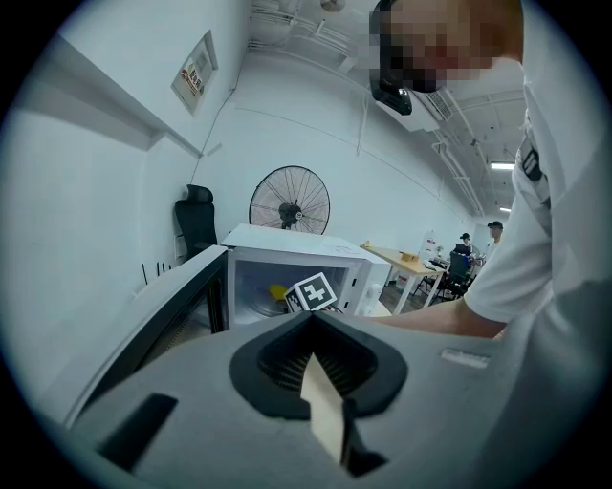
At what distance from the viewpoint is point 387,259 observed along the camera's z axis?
5.541 feet

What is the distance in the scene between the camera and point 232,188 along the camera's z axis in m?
1.420

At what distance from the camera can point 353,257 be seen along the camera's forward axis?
1.205 ft

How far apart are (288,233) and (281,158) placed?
138.5cm

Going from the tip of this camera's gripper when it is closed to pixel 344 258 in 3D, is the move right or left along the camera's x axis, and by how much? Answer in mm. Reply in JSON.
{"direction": "right", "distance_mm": 82}

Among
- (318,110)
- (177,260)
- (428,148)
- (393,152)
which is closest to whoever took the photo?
(177,260)

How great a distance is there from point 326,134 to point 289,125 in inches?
18.87

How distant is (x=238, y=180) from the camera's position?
1420 millimetres

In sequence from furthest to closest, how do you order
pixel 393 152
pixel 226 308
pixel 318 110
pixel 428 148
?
pixel 428 148
pixel 393 152
pixel 318 110
pixel 226 308

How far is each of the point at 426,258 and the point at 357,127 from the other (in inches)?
116.92

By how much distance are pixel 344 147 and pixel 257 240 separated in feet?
6.355

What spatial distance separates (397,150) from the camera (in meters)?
1.949

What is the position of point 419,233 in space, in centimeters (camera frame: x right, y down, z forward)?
(237.6, -18.8, 267.6)

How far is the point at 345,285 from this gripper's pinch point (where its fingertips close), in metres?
0.295

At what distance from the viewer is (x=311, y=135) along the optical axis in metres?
1.521

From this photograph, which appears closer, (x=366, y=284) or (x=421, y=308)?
(x=366, y=284)

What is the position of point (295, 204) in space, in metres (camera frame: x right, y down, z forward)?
(-0.112, -0.317, 1.195)

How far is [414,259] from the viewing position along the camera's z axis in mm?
1736

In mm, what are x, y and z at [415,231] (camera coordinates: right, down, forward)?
(2213, -221, 2611)

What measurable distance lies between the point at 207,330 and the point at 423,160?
3615mm

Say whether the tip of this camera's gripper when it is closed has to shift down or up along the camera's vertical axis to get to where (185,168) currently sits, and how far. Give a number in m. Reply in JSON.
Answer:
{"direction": "up", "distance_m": 0.687}

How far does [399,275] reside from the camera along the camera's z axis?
8.939ft

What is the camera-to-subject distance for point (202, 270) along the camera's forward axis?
16.1 cm

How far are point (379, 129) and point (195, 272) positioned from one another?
268.1 cm

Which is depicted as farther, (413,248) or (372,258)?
(413,248)

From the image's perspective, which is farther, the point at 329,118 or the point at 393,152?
the point at 393,152

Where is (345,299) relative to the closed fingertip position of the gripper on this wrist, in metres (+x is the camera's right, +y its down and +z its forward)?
(0.098, 0.113, 0.286)
